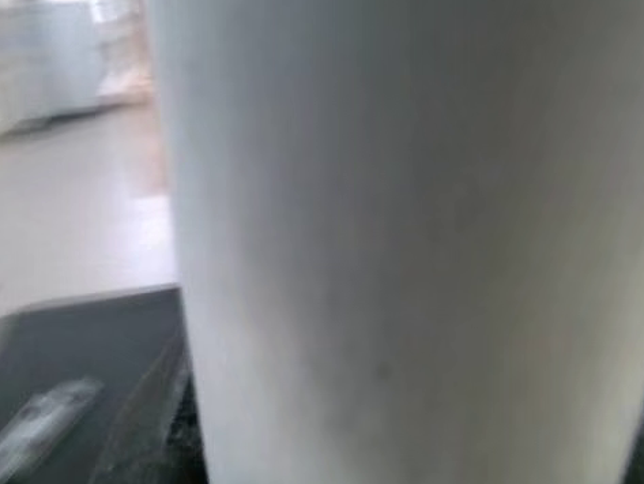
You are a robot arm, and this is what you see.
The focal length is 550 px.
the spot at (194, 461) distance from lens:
6.2 centimeters
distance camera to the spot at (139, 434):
6.3 centimeters
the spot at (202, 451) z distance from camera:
6.4 centimeters
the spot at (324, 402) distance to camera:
6.1 centimeters
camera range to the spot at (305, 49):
4.6 centimeters
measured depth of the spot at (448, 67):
4.6 centimeters
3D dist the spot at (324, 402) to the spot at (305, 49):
3.7 centimeters
